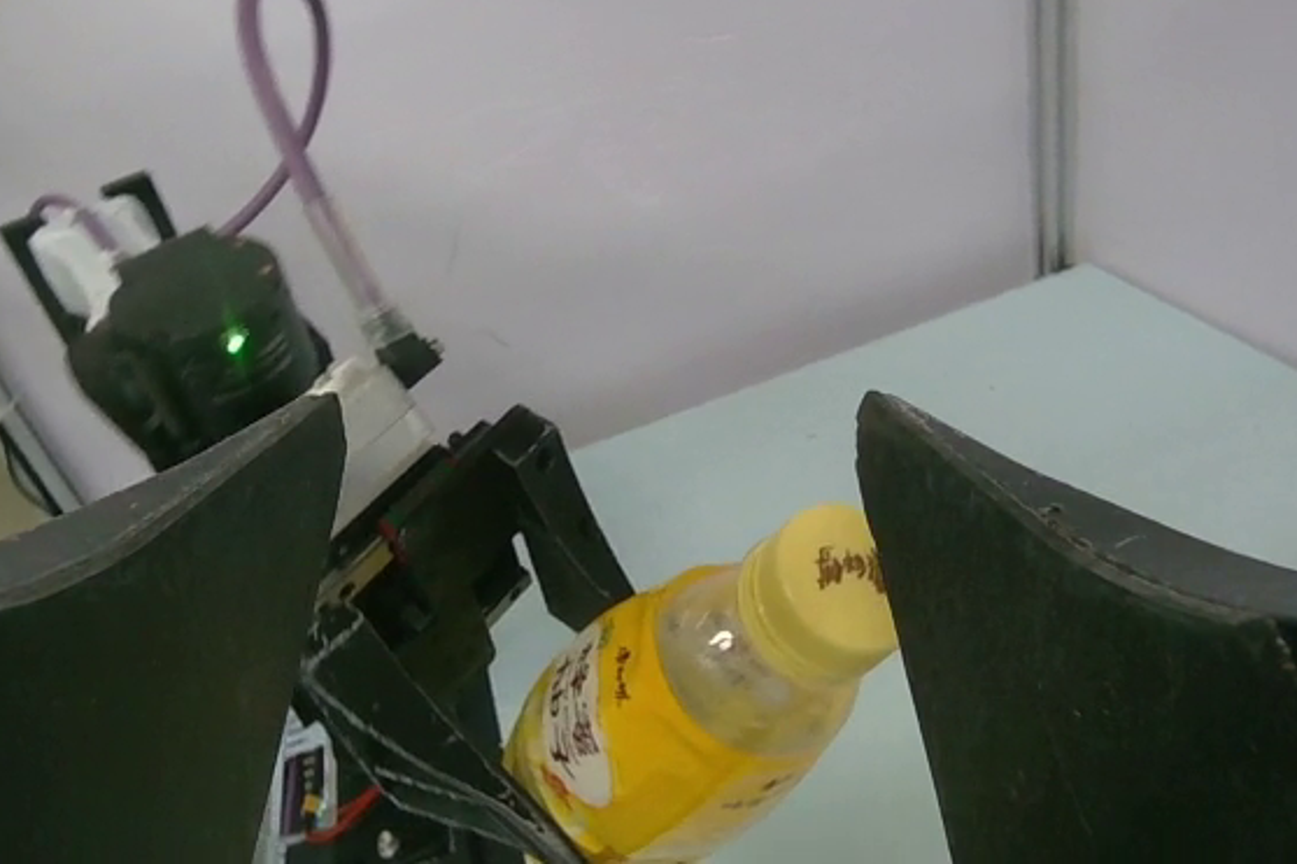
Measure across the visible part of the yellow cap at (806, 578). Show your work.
Real span ≈ 3.4 cm
Opposite edges: (794, 521), (830, 680)
Apparent span = √((830 − 794)² + (680 − 521)²) = 163 px
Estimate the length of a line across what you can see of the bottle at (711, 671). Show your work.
Real span ≈ 5.7 cm
Opposite edges: (643, 594), (802, 773)
Apparent span = √((802 − 643)² + (773 − 594)²) = 239 px
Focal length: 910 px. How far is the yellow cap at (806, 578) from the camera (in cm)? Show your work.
Distance = focal length × real span ÷ apparent span = 910 × 3.4 ÷ 163 = 19.0 cm
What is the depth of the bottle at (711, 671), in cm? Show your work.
Distance = focal length × real span ÷ apparent span = 910 × 5.7 ÷ 239 = 21.7 cm
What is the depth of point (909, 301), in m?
0.992
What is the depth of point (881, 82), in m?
0.874
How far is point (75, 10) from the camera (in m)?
0.677
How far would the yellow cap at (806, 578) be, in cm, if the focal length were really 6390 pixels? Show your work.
Distance = focal length × real span ÷ apparent span = 6390 × 3.4 ÷ 163 = 133.3 cm
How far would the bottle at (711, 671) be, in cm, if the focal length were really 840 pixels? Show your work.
Distance = focal length × real span ÷ apparent span = 840 × 5.7 ÷ 239 = 20.0 cm
